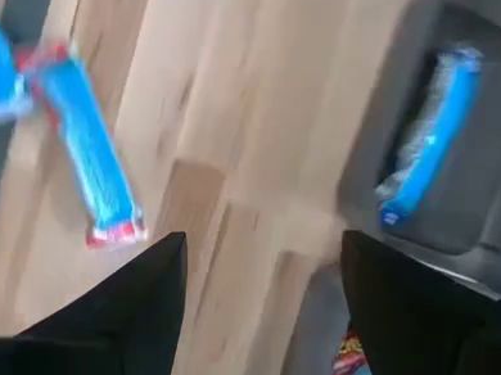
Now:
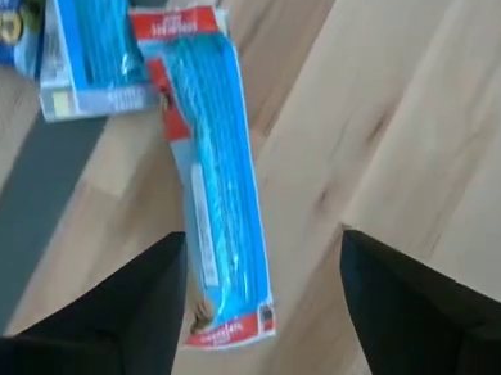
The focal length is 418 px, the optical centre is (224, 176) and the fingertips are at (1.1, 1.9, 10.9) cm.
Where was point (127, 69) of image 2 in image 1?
[19, 89]
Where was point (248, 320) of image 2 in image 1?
[126, 226]
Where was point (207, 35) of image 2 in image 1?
[64, 61]
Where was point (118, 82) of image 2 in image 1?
[15, 98]
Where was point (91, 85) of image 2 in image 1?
out of view
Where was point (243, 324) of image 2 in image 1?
[123, 228]
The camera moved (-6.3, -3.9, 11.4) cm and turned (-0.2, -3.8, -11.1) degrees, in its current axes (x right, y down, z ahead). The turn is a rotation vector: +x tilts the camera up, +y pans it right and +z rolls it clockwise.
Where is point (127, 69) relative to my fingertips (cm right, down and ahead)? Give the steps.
In image 1: (19, 89)
Lens distortion: small
Without the rotation = (19, 89) rotated by (0.2, 3.8, 11.1) degrees = (72, 56)
Disparity in x = 72 - 127 = -55 px
Pixels from centre = 72 - 224 = -152 px
Depth = (focal length * move right - pixels from centre * move ahead) / disparity = (418 * (-6.3) - (-152) * 11.4) / (-55) = (-2633.4 - (-1732.8)) / (-55) = -900.6 / (-55) = 16.4 cm
Right of the camera = (x - centre x) * depth / focal length = (127 - 224) * 16.4 / 418 = -3.8 cm
Down from the camera = (y - centre y) * depth / focal length = (69 - 176) * 16.4 / 418 = -4.2 cm
From the fingertips = (right, down, depth) - fingertips = (-3.8, -4.2, 16.4) - (1.1, 1.9, 10.9) = (-4.9, -6.1, 5.5) cm
If I closed now, would that point be between the fingertips? no
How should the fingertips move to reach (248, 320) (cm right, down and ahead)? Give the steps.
In image 1: (126, 226)
Lens distortion: small
Without the rotation = (126, 226) rotated by (0.2, 3.8, 11.1) degrees = (147, 207)
Disparity in y = 207 - 320 = -113 px
Pixels from centre = 207 - 176 = 31 px
Depth = (focal length * move down - pixels from centre * move ahead) / disparity = (418 * (-3.9) - 31 * 11.4) / (-113) = (-1630.2 - 353.4) / (-113) = -1983.6 / (-113) = 17.6 cm
Right of the camera = (x - centre x) * depth / focal length = (248 - 224) * 17.6 / 418 = 1.0 cm
Down from the camera = (y - centre y) * depth / focal length = (320 - 176) * 17.6 / 418 = 6.1 cm
From the fingertips = (right, down, depth) - fingertips = (1.0, 6.1, 17.6) - (1.1, 1.9, 10.9) = (-0.1, 4.2, 6.7) cm
If I closed now, would that point be between the fingertips? no
